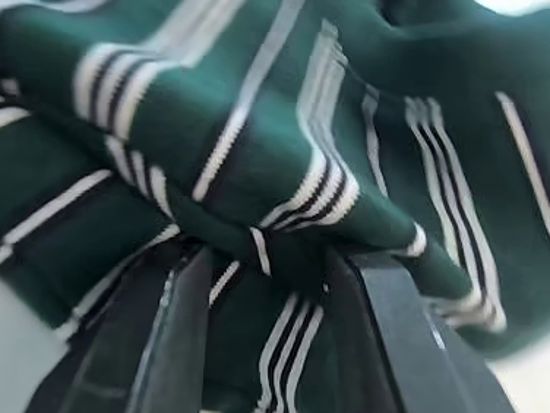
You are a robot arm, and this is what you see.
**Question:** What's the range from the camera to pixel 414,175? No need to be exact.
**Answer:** 14cm

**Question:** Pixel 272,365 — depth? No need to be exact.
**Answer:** 10cm

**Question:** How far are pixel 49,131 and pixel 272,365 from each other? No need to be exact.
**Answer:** 7cm

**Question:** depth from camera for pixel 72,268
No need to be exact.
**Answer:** 8cm

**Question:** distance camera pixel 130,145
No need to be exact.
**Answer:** 8cm

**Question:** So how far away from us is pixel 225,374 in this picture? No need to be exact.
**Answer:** 9cm

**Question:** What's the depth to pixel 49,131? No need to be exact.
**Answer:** 8cm

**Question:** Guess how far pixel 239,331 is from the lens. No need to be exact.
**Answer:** 10cm

